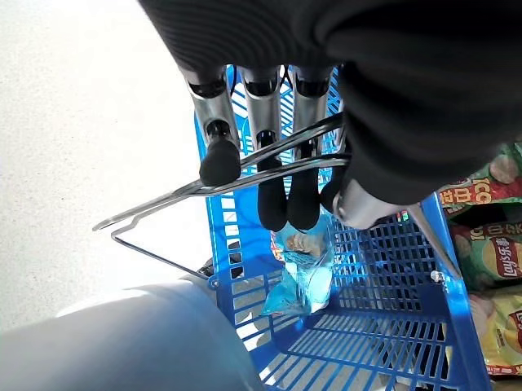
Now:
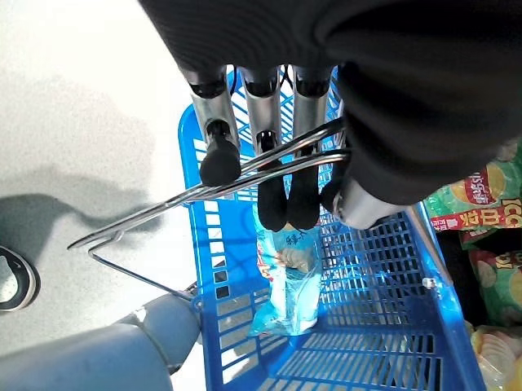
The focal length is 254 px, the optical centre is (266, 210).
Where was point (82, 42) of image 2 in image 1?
[71, 43]
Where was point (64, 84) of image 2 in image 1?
[58, 86]
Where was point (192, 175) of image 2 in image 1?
hidden
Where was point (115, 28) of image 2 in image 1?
[103, 26]
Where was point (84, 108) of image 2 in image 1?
[80, 109]
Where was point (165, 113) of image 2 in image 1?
[159, 111]
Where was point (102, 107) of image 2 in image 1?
[97, 107]
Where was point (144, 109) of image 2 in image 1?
[139, 108]
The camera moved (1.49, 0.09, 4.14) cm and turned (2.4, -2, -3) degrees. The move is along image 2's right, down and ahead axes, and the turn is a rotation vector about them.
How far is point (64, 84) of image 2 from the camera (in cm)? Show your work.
In image 1: (58, 86)
Lens distortion: small
Without the rotation = (58, 86) rotated by (-2.4, 2, 3) degrees = (82, 92)
Disparity in x = 82 - 64 = 18 px
Pixels from centre = 82 - 266 = -184 px
Depth = (focal length * move right - pixels from centre * move ahead) / disparity = (254 * 1.49 - (-184) * 4.14) / 18 = (378.46 - (-761.76)) / 18 = 1140.22 / 18 = 63.3 cm
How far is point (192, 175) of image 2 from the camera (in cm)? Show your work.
In image 1: hidden, so can't triangulate
Estimated depth: about 29.2 cm
